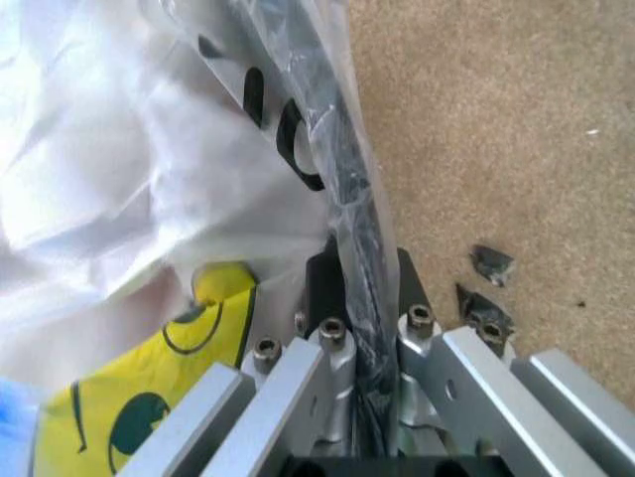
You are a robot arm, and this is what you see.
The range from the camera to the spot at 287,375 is 7.4 centimeters.
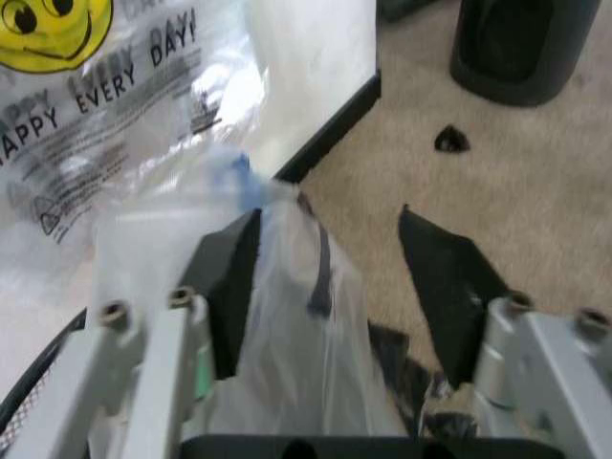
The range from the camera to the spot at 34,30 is 25.9 centimeters.
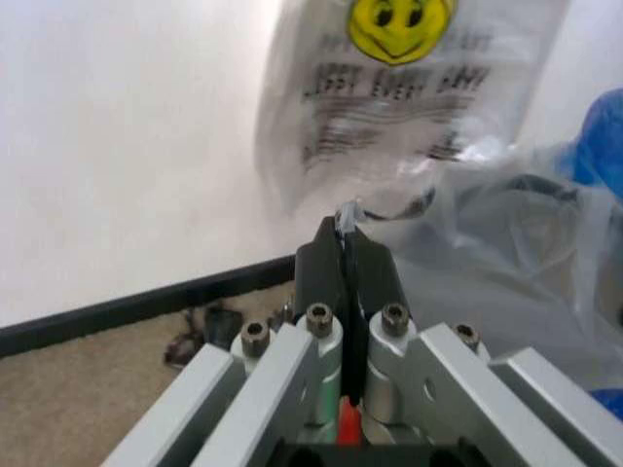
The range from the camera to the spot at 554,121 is 53.6 centimeters.
